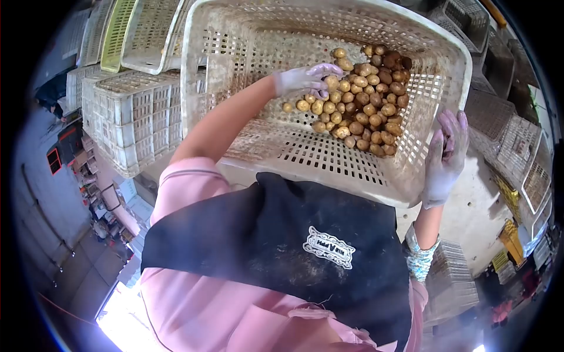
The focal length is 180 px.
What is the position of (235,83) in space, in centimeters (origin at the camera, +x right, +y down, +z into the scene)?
(-16.2, -29.7, 45.5)

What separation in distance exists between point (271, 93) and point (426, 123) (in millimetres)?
342

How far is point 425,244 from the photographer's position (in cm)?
26.7

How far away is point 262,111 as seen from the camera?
0.56m

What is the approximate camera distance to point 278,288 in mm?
143

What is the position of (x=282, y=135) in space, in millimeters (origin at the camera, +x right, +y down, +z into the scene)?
(-24, -130, 479)

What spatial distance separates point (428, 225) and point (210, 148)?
0.42 meters

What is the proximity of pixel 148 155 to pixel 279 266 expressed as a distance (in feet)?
1.99

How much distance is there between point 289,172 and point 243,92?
0.18m

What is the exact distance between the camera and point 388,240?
0.23m

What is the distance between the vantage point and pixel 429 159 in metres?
0.22

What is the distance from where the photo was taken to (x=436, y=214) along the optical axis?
0.25 metres

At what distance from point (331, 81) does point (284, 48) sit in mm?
227

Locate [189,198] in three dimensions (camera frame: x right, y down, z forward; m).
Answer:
(-0.113, 0.016, 0.177)

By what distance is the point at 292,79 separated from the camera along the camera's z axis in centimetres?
32.1

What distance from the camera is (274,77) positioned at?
324 mm

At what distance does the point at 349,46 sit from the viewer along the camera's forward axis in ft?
1.25
